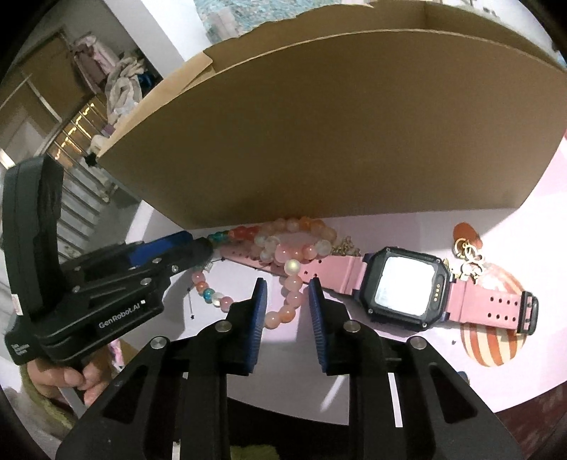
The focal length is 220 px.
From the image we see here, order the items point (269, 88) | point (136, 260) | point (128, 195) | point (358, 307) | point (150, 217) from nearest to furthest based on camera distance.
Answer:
point (269, 88), point (358, 307), point (136, 260), point (150, 217), point (128, 195)

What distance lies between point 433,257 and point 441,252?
15mm

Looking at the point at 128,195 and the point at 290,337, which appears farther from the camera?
the point at 128,195

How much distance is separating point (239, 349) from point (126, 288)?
3.10 inches

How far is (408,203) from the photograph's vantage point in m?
0.125

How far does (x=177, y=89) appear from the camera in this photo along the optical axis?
0.582ft

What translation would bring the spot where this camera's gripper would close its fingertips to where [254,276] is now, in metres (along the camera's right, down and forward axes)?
(-0.027, -0.005, 0.026)

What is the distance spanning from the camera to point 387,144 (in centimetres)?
8.5

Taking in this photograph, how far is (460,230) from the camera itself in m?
0.113

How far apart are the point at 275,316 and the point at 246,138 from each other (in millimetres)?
106

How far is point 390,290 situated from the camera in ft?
0.349

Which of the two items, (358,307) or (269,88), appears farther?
(358,307)

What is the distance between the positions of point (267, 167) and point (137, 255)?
5.19 inches

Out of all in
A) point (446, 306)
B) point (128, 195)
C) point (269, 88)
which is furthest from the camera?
point (128, 195)

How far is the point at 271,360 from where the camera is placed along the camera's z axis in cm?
12.2

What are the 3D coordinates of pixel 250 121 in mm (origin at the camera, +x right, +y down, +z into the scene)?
(-17, -47, 84)

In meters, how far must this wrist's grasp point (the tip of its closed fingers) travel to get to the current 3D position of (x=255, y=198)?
0.065

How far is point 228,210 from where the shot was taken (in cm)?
16.0

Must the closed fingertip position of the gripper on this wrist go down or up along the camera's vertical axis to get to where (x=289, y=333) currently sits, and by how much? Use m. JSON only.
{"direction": "down", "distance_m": 0.027}

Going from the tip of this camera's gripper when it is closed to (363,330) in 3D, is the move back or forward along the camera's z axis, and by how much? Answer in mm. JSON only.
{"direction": "back", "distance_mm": 56}

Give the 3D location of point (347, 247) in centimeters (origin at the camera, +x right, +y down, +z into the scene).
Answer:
(3.8, 1.0, 13.9)

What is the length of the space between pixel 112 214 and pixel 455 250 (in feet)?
7.204

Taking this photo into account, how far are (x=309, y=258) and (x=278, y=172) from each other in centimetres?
5.9

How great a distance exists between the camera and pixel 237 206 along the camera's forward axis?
0.152 m

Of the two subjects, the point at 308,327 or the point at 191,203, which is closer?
the point at 308,327

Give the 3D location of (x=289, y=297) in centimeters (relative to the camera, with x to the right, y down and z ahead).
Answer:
(0.0, 4.2, 13.5)

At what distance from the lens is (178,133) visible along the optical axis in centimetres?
9.0
